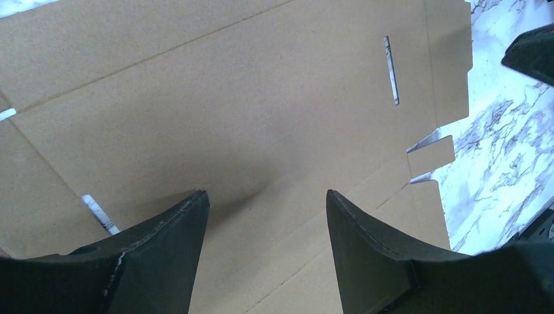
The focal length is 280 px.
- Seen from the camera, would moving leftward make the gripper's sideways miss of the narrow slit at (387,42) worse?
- Yes.
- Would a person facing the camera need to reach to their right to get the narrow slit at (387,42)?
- No.
